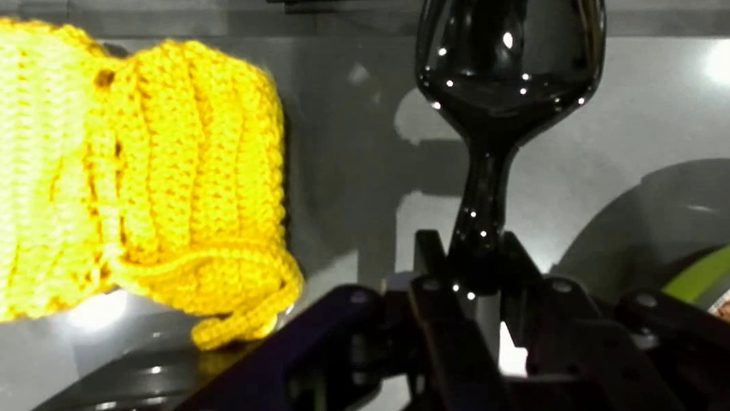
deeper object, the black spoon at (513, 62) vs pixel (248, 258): Pixel (248, 258)
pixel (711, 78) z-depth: 10.6 in
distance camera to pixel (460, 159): 11.1 in
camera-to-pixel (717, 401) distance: 4.0 in
